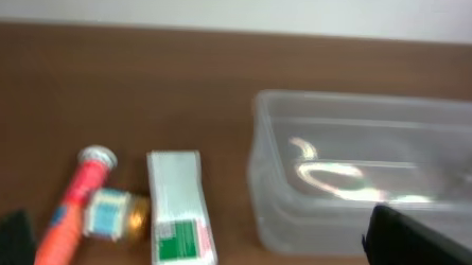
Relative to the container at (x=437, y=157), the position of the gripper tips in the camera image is lower.
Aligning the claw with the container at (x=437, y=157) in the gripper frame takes 285 mm to the right and 171 mm down.
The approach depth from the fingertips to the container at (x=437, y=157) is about 276 mm.
